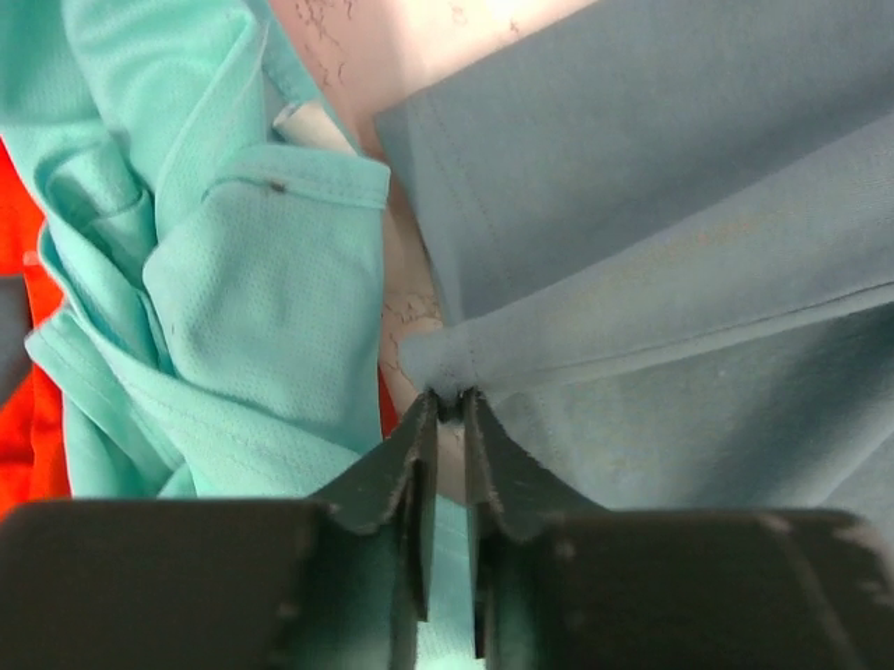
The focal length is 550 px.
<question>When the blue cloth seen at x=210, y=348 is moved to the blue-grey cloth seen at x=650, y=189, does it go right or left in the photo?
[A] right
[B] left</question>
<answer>A</answer>
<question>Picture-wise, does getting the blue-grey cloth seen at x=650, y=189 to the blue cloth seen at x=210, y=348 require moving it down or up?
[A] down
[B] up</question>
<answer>A</answer>
